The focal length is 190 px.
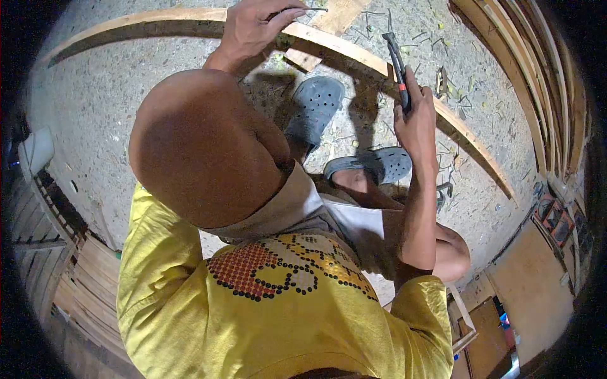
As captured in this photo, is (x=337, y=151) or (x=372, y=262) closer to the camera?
(x=372, y=262)

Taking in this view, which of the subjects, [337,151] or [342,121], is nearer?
[342,121]

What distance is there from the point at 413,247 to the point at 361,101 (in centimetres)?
41.6

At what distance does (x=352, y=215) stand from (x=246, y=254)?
280mm

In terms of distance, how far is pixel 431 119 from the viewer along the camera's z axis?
0.25 m

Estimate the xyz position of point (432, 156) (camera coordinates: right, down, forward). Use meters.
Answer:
(0.215, -0.049, 0.268)

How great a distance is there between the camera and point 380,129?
21.76 inches

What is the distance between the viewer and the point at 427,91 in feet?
0.88

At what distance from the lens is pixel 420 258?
29.4 cm

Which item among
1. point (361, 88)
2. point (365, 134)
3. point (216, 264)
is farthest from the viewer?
point (365, 134)

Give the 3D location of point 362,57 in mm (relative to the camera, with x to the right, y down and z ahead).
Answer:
(103, -225, 271)

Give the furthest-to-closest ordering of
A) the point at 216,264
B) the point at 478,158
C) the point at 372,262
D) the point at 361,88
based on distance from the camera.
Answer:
the point at 478,158
the point at 361,88
the point at 372,262
the point at 216,264

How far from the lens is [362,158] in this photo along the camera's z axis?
58.5cm

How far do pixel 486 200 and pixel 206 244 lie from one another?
1.58m

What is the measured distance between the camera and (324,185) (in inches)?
25.85

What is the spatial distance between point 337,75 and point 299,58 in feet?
0.46

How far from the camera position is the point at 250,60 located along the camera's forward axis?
1.400 feet

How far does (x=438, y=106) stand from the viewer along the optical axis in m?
0.33

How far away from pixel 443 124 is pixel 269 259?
711mm

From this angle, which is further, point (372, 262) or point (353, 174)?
point (353, 174)

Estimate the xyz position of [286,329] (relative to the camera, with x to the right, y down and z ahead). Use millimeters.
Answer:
(-17, 145, 157)

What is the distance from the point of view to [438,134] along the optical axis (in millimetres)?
562

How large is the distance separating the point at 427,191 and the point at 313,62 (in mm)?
360
